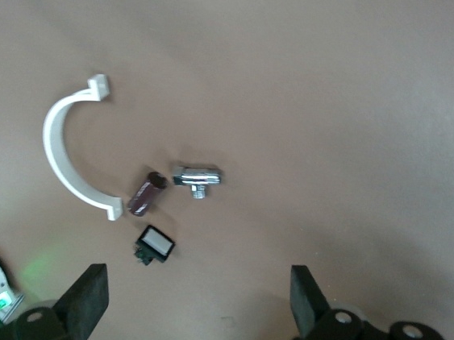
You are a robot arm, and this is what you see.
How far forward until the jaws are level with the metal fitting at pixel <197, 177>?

0.221 metres.

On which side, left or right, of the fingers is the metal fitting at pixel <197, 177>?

Left.

